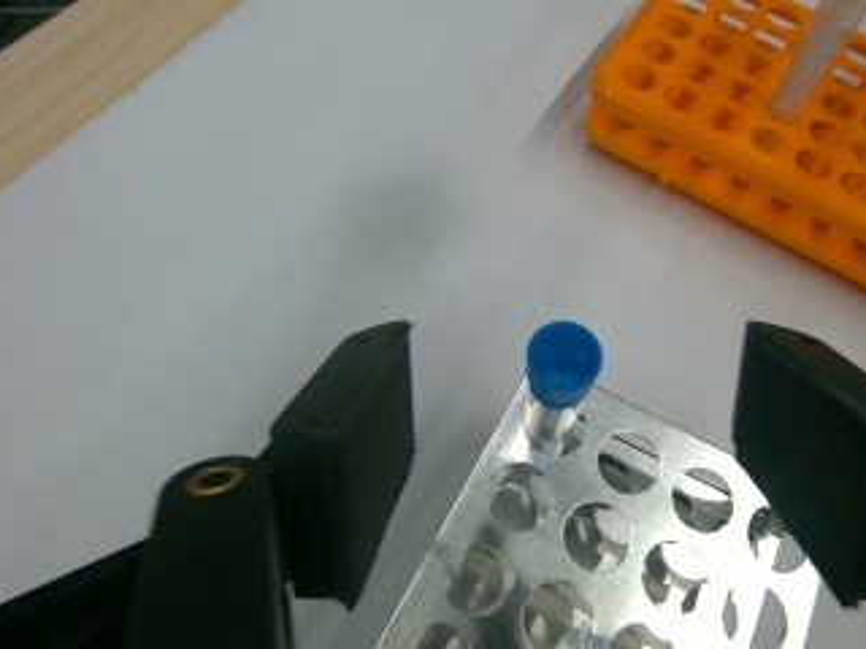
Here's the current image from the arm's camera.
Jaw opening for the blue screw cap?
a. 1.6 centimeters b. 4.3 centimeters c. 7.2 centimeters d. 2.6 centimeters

a

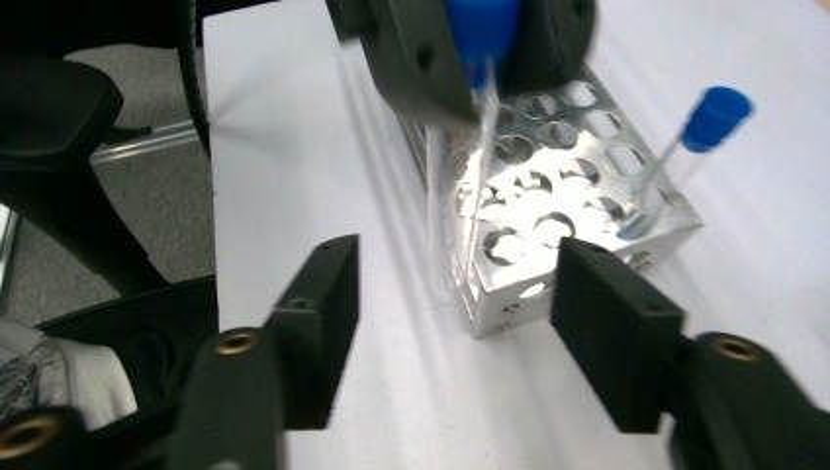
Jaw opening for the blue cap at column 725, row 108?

1.5 centimeters

